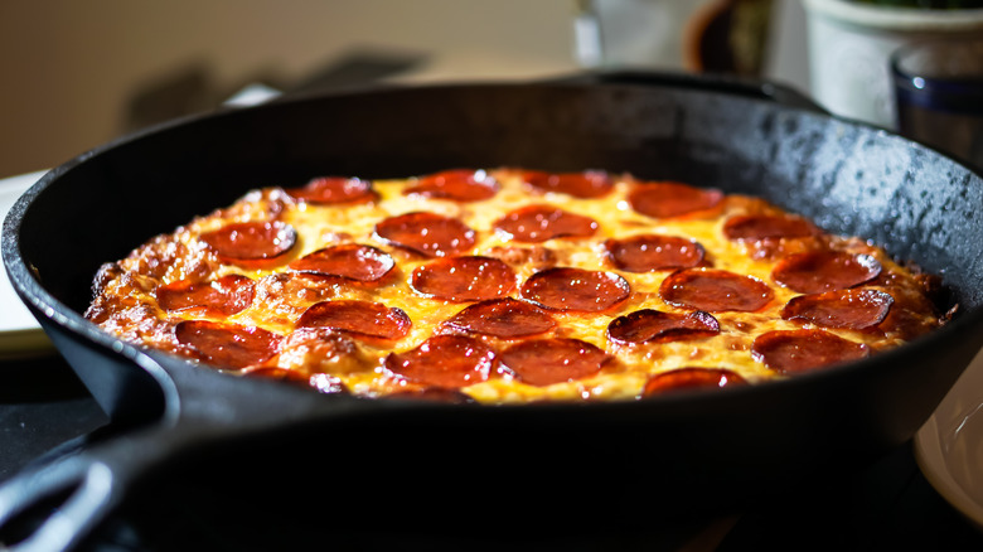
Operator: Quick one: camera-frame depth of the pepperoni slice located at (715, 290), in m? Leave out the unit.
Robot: 0.472
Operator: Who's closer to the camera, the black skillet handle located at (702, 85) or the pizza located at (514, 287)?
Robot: pizza
